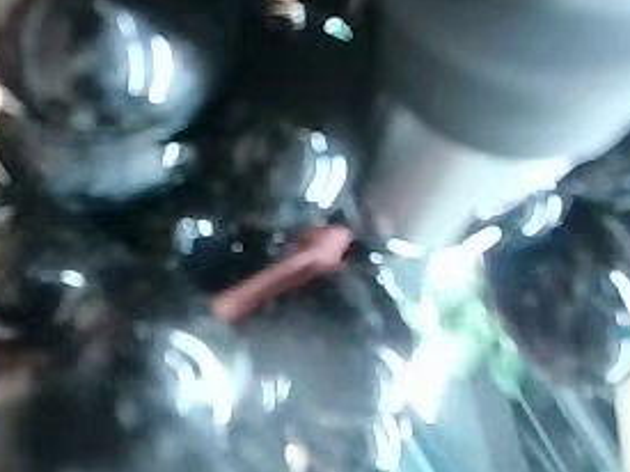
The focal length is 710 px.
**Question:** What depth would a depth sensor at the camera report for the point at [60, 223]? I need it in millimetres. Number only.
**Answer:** 81

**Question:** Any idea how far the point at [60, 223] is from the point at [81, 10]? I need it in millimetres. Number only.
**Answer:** 26

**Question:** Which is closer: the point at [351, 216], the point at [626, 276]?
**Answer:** point at [351, 216]

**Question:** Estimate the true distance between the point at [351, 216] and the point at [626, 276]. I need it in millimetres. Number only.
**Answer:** 48

